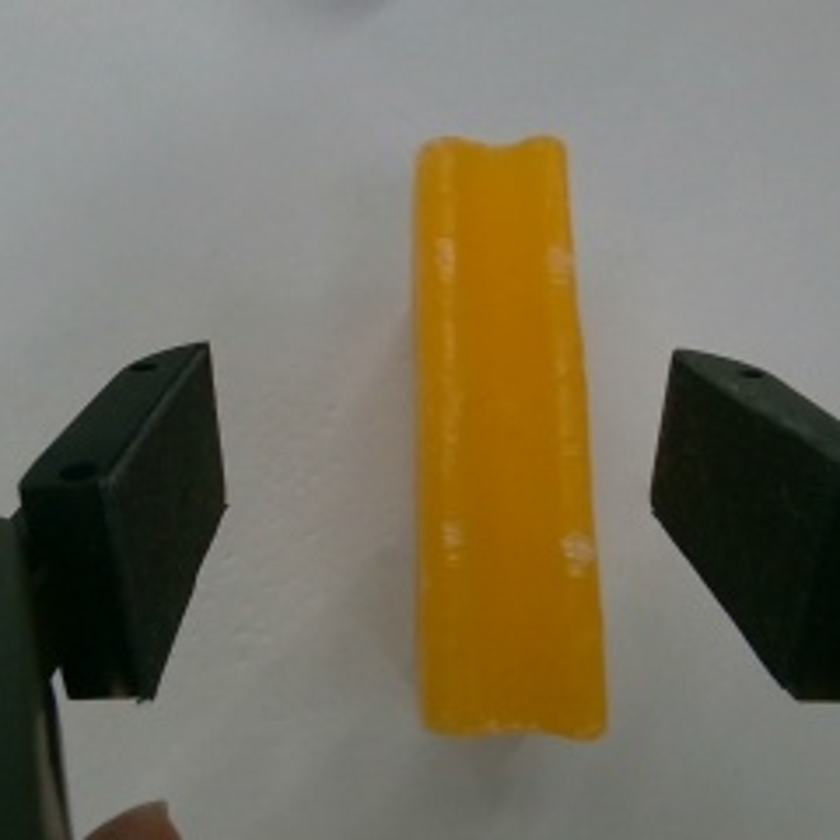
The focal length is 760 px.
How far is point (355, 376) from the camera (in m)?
0.20
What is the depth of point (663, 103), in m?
0.23
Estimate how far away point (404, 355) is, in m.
0.20
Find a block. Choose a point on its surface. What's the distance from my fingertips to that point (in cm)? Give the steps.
Where the fingertips would meet: pixel (422, 387), depth ≈ 10.8 cm
Block: pixel (505, 435), depth ≈ 13.1 cm
Forward = object depth − fingertip depth = 13.1 − 10.8 = 2.3 cm
Right of the fingertips ≈ 1.5 cm
Down from the fingertips ≈ 0.7 cm
Straight-line distance = √(forward² + right² + down²) = √(2.3² + 1.5² + 0.7²) = 2.8 cm
